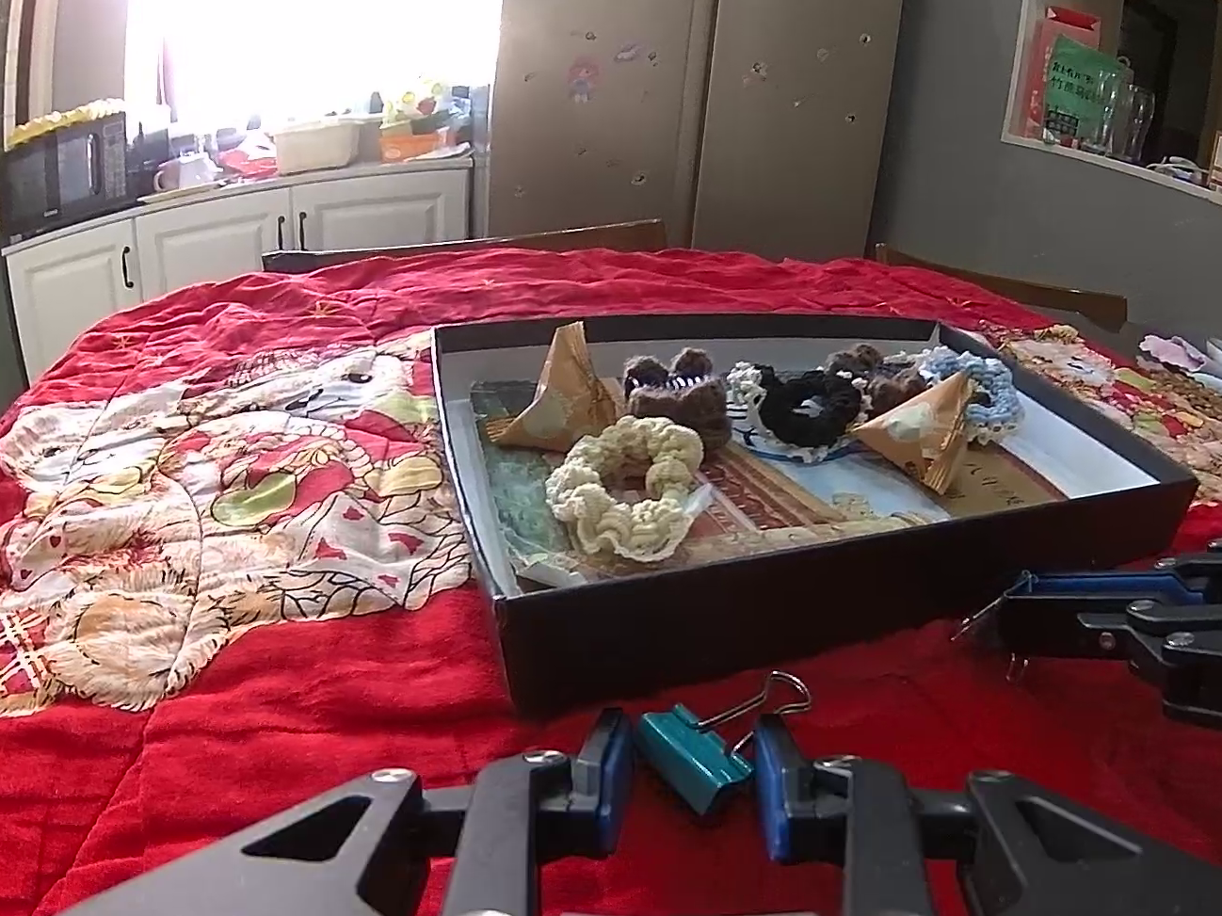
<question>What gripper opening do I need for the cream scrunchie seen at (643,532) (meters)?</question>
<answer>Approximately 0.049m.</answer>
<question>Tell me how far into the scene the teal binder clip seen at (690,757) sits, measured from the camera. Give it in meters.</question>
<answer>Approximately 0.154m.</answer>
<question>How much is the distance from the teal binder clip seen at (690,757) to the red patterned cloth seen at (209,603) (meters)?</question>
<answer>Approximately 0.171m.</answer>
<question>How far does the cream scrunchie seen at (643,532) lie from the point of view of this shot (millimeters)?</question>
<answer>Approximately 223mm.</answer>
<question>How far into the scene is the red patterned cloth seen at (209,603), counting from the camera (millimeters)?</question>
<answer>Approximately 196mm.</answer>
